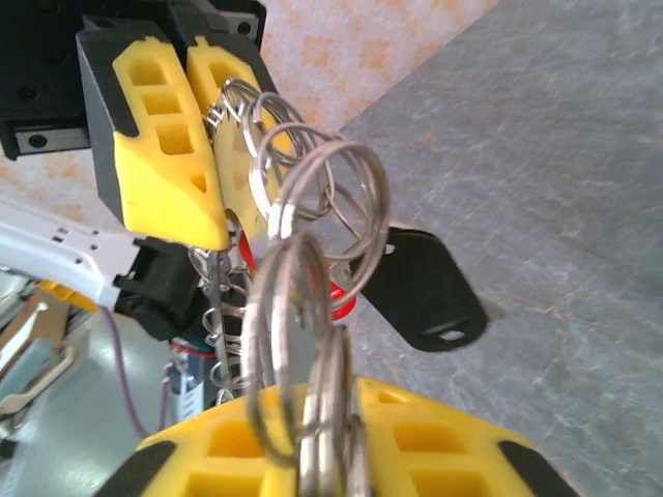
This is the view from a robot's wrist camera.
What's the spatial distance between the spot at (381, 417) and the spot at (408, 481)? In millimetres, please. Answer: 17 mm
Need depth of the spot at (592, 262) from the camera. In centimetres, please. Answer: 29.5 cm
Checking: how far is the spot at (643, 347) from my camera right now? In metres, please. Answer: 0.247 m
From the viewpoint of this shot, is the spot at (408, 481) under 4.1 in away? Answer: yes
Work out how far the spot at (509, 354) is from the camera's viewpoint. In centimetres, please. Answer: 29.2 cm
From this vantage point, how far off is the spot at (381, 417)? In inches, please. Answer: 2.8 in
